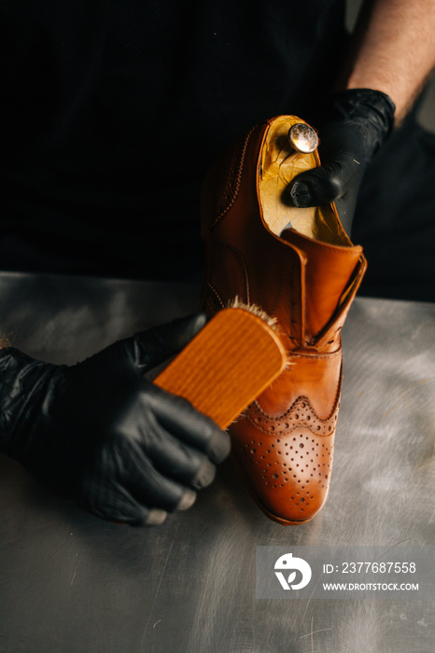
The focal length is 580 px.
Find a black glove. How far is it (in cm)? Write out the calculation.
Location: (344, 150)
Opposite edges: (318, 204), (372, 90)
Size in the image = sqrt((372 - 318)^2 + (204 - 90)^2) = 126 px
True size: about 11.0 cm
Depth = focal length * true size / size in the image = 580 * 11.0 / 126 = 50.6 cm
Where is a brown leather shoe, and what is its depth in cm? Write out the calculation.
Location: (300, 309)
Opposite edges: (263, 124), (302, 521)
Size in the image = sqrt((302 - 263)^2 + (521 - 124)^2) = 399 px
True size: about 29.0 cm
Depth = focal length * true size / size in the image = 580 * 29.0 / 399 = 42.2 cm
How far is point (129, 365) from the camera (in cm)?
34.9
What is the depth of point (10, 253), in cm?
53.6
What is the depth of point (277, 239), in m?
0.399
